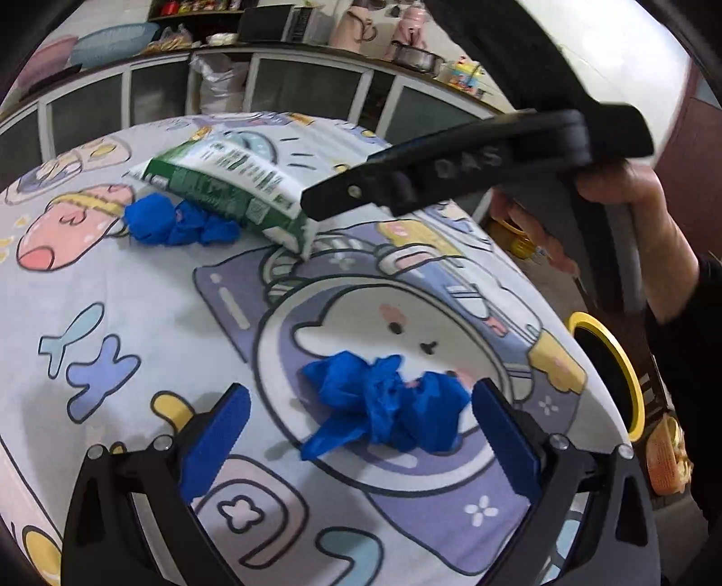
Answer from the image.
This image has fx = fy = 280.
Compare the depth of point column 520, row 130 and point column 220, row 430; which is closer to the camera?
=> point column 520, row 130
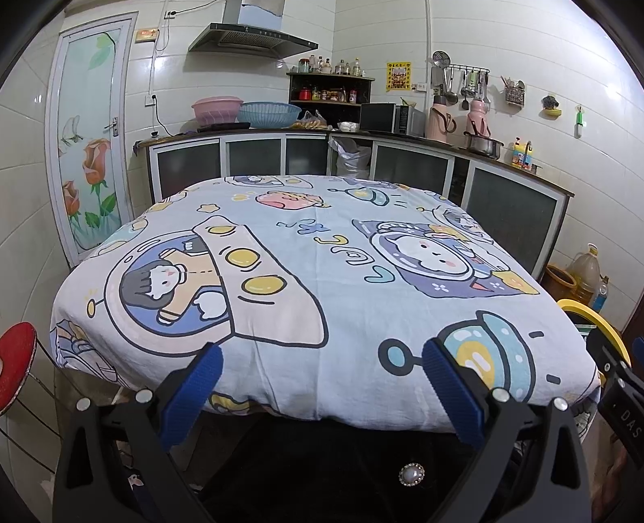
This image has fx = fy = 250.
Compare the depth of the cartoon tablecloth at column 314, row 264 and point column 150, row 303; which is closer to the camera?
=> point column 150, row 303
